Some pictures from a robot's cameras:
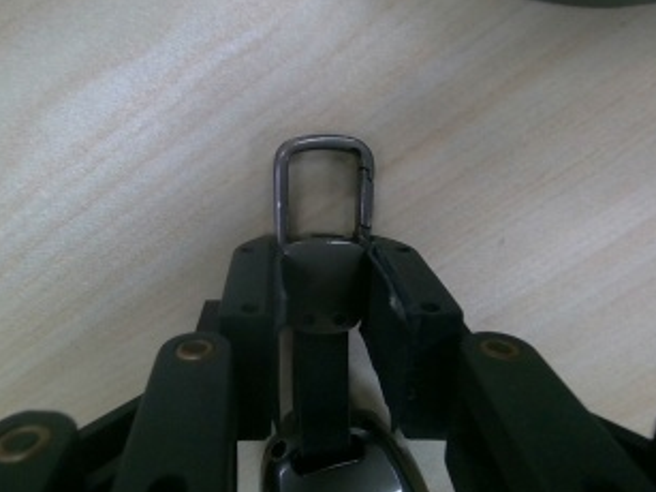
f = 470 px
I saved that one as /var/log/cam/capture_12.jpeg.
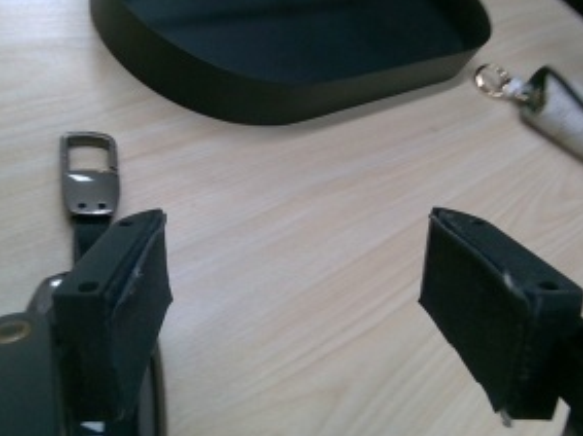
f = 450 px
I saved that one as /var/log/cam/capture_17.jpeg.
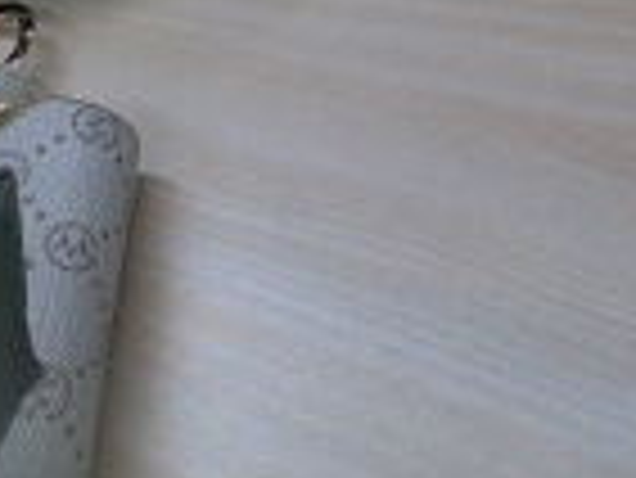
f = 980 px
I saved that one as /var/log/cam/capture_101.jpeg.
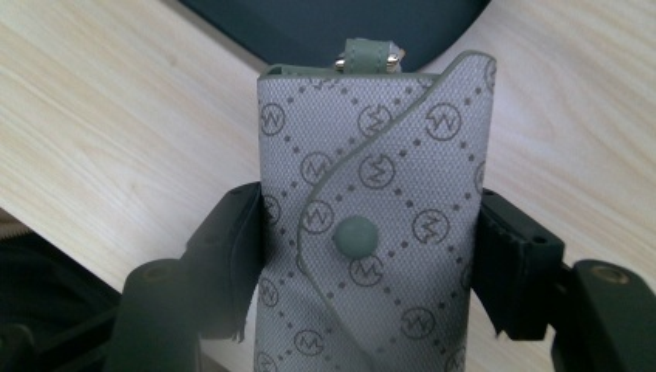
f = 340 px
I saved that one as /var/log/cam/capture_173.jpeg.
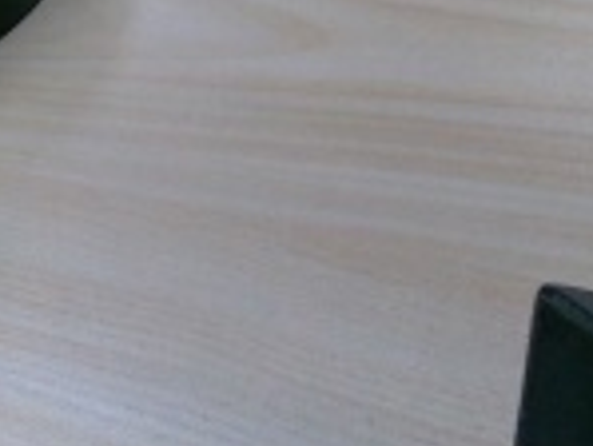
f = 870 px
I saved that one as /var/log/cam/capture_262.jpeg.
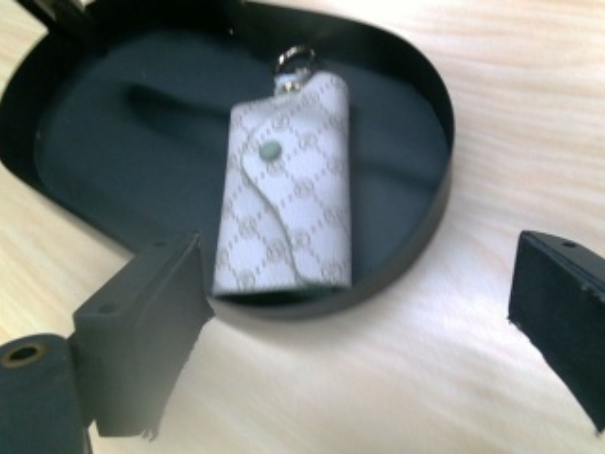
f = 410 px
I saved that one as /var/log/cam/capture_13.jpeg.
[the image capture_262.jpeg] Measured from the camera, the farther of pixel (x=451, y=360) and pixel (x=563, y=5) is pixel (x=563, y=5).
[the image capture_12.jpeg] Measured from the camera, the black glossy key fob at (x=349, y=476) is 9 centimetres away.
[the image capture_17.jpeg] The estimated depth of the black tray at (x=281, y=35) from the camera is 27 centimetres.
